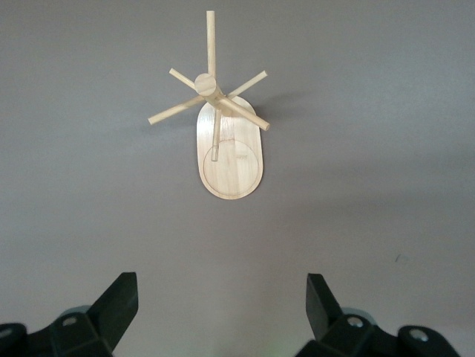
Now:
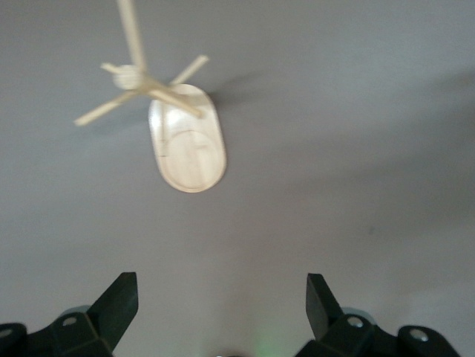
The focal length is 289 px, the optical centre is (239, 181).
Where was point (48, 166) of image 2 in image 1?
[94, 157]
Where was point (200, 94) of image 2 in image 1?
[248, 106]
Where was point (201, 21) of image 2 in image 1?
[256, 38]
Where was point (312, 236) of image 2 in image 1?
[338, 257]
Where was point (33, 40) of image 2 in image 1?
[99, 41]
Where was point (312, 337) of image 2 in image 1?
on the gripper
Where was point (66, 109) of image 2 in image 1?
[119, 106]
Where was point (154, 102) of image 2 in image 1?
[205, 109]
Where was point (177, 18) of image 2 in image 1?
[234, 33]
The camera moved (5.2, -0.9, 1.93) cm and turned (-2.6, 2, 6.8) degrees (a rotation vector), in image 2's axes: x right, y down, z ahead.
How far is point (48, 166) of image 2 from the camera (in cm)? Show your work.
Same point in image 1: (94, 157)
Lens distortion: small
Corrected for the turn = (94, 157) rotated by (2.6, -2, -6.8) degrees = (78, 162)
Parallax in x = 78 − 48 = 30 px
Pixels from centre = 78 − 239 = -161 px
Depth = (focal length × move right − pixels from centre × move ahead) / parallax = (289 × 5.2 − (-161) × 1.93) / 30 = (1502.8 − (-310.73)) / 30 = 1813.53 / 30 = 60.5 cm
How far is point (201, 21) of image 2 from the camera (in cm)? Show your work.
Same point in image 1: (256, 38)
Lens distortion: small
Corrected for the turn = (256, 38) rotated by (2.6, -2, -6.8) degrees = (228, 21)
Parallax in x = 228 − 201 = 27 px
Pixels from centre = 228 − 239 = -11 px
Depth = (focal length × move right − pixels from centre × move ahead) / parallax = (289 × 5.2 − (-11) × 1.93) / 27 = (1502.8 − (-21.23)) / 27 = 1524.03 / 27 = 56.4 cm
